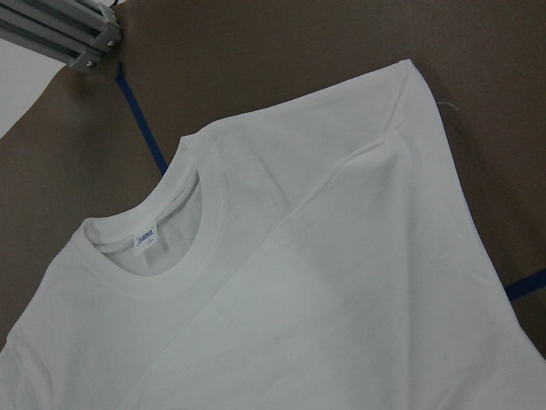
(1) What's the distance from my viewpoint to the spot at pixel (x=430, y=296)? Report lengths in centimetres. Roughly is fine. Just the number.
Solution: 28
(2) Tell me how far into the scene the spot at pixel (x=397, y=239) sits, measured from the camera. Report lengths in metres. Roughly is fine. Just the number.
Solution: 0.29
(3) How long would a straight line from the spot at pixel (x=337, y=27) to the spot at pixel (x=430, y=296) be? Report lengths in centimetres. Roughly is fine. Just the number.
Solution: 22
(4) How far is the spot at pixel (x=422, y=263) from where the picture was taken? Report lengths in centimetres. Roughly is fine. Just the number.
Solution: 28
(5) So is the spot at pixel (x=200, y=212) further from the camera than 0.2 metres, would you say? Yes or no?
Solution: Yes
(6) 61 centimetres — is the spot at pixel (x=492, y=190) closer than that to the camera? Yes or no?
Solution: Yes
